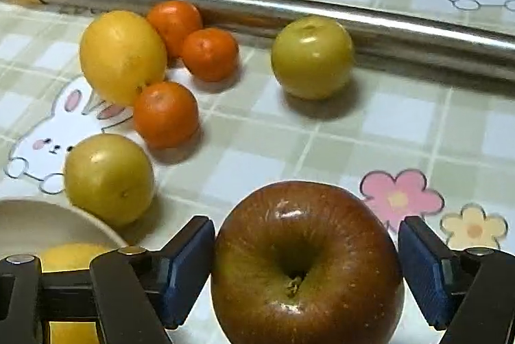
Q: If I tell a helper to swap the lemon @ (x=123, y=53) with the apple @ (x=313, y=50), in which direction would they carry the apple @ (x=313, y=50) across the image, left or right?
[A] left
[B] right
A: A
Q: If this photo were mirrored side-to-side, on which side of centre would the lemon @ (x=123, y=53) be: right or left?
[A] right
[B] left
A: A
